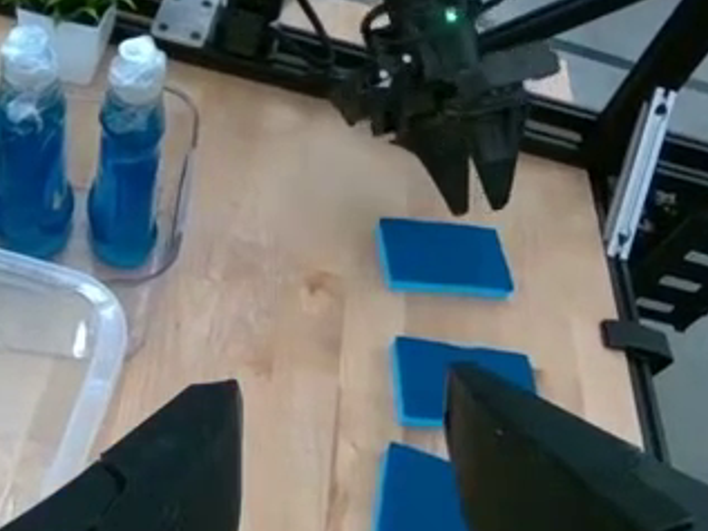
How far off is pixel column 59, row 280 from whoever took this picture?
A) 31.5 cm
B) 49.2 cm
A
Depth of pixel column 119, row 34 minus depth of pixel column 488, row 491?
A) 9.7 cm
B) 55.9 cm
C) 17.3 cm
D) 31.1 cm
B
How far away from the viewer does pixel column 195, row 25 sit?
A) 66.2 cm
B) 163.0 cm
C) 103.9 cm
A
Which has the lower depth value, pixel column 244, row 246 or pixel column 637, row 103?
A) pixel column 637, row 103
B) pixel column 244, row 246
B
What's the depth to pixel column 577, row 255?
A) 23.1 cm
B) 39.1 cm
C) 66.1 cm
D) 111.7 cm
C
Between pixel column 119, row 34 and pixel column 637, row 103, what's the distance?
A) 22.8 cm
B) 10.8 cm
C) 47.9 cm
C
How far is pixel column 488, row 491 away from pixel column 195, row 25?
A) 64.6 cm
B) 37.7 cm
A
